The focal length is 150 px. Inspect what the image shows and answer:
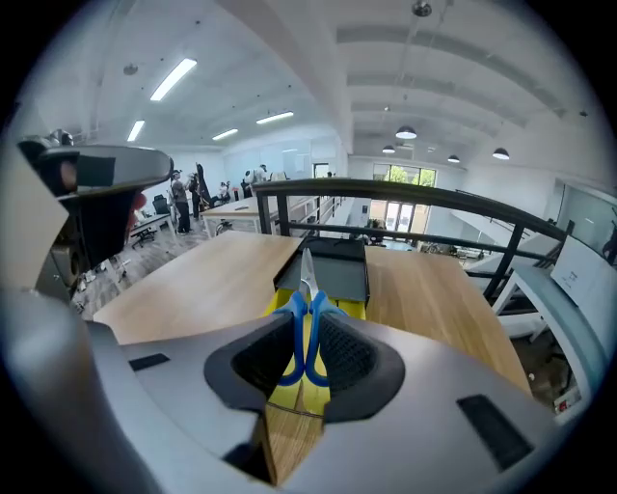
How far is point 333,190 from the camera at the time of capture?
631 millimetres

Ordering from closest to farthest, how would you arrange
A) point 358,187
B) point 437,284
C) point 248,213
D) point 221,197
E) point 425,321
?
point 425,321 < point 437,284 < point 358,187 < point 248,213 < point 221,197

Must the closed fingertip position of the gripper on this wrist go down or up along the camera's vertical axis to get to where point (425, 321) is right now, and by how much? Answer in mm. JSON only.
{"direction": "down", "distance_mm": 126}

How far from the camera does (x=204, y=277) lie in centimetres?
41.3

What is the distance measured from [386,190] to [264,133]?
20.013ft

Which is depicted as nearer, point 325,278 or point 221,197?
point 325,278

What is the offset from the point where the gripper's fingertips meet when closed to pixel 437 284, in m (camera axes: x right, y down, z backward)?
(0.407, 0.073, -0.248)

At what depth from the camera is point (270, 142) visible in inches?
192.79

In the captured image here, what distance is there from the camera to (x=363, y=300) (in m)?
0.27

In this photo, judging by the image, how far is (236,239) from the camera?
682mm

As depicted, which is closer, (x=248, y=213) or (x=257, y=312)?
(x=257, y=312)

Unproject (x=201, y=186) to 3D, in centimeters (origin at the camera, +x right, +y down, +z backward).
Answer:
(-280.4, -150.5, -322.6)

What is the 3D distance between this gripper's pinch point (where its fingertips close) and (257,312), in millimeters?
250

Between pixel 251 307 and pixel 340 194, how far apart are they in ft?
1.86

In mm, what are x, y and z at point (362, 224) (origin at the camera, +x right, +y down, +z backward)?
(2713, -941, -6872)

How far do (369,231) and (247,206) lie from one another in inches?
48.58

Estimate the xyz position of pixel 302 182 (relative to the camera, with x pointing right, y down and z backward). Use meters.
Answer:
(-0.026, -0.289, -0.665)

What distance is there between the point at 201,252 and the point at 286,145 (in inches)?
225.39

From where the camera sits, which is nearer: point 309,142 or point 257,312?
point 257,312

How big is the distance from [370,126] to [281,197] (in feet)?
20.46

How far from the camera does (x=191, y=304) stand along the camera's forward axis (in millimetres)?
309

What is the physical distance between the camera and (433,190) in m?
0.48

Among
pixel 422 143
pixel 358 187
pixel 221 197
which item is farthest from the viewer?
pixel 221 197

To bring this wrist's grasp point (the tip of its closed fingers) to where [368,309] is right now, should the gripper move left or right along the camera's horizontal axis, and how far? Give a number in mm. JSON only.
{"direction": "right", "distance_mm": 150}

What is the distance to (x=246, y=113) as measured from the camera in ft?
12.99

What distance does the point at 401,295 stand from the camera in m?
0.33

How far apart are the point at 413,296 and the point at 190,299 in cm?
60.4
